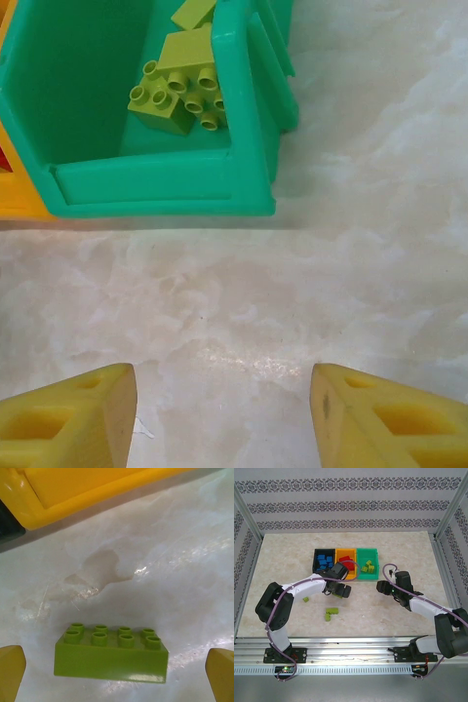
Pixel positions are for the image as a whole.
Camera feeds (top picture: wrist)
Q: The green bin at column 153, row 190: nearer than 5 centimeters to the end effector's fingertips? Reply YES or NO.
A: NO
